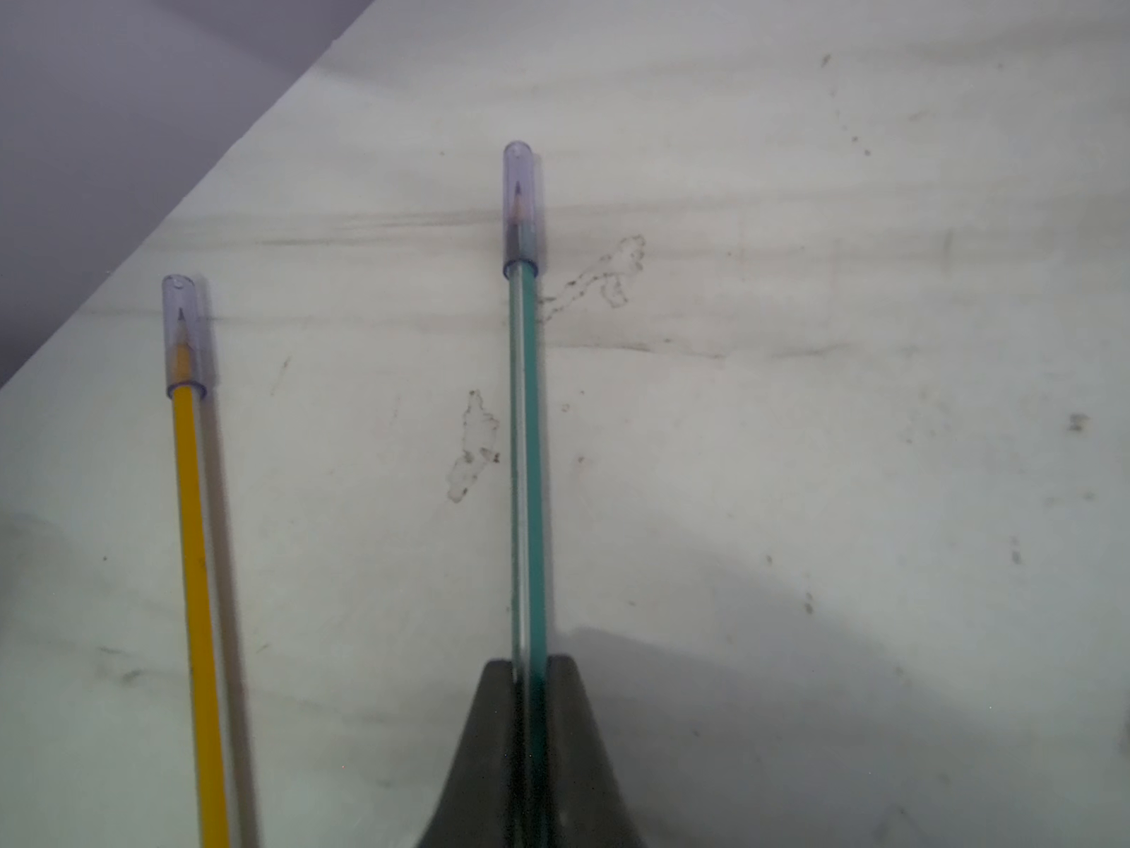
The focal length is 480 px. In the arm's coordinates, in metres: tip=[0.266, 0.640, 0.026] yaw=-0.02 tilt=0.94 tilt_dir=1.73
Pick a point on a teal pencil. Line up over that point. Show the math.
Teal pencil: at (526, 478)
Spot straight below the gripper: (535, 684)
Offset right in the picture ≈ -0.001 m
Offset up in the picture ≈ 0.041 m
Picture right, in the arm's axes = (cos(yaw), sin(yaw)) = (cos(-0.02), sin(-0.02)) = (1.000, -0.020)
Picture up, in the arm's axes = (-sin(yaw), cos(yaw)) = (0.020, 1.000)
Move = offset right × picture right + offset up × picture up = -0.001 × (1.000, -0.020) + 0.041 × (0.020, 1.000) = (0.000, 0.041) m
Goal = tip + move = (0.266, 0.640) + (0.000, 0.041) = (0.266, 0.681) m
Length of the move = √(0.000² + 0.041²) = 0.041 m
Lined up before moving (within 0.02 m)? 0.041 ≥ 0.02, so no
